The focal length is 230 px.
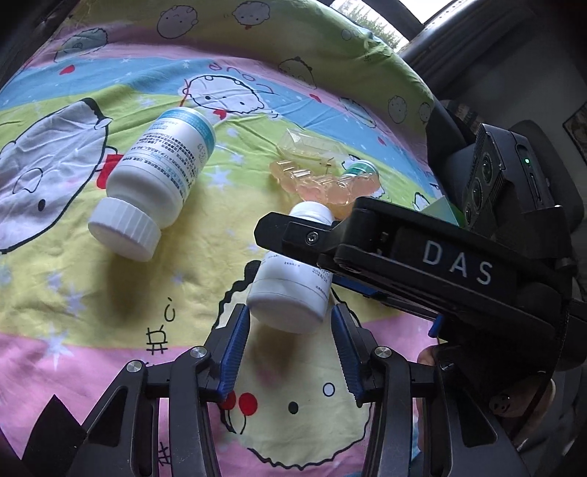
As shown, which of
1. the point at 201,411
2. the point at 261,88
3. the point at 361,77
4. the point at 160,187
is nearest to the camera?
the point at 201,411

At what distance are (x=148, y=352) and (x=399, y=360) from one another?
0.392ft

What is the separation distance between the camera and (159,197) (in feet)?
0.322

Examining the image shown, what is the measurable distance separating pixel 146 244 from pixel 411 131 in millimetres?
696

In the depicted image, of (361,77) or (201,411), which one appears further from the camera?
(361,77)

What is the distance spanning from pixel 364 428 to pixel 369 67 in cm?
66.0

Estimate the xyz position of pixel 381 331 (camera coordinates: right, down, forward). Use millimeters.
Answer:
(83, 73, 186)

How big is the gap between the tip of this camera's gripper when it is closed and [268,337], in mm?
25

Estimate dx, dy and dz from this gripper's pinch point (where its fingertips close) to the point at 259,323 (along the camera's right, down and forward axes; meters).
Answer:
(-0.020, 0.011, 0.007)

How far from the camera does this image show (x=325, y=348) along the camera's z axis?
15.2cm

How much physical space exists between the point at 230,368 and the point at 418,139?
0.728m

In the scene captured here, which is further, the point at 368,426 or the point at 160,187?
the point at 368,426

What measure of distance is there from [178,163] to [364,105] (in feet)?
1.715

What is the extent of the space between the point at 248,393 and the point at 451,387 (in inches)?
4.11

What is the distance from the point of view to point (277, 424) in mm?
108

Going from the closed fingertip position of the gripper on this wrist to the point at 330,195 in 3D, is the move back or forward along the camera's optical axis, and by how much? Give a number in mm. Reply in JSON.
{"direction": "forward", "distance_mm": 32}

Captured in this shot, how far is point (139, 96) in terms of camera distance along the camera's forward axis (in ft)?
0.505

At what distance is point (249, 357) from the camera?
123 millimetres

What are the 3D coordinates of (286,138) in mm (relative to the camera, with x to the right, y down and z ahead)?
(-5, -113, 208)

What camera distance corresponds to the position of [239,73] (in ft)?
0.831

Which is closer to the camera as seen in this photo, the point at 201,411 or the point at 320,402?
the point at 201,411

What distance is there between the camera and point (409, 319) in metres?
0.215

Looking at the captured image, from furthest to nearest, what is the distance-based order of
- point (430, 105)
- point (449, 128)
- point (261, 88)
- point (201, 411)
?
point (449, 128) → point (430, 105) → point (261, 88) → point (201, 411)

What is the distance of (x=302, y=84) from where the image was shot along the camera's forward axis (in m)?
0.349

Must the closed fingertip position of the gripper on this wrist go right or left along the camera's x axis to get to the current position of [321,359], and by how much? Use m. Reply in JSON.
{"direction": "right", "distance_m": 0.022}

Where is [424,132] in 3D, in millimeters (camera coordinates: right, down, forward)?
(420, -375, 550)

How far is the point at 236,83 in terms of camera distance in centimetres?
23.5
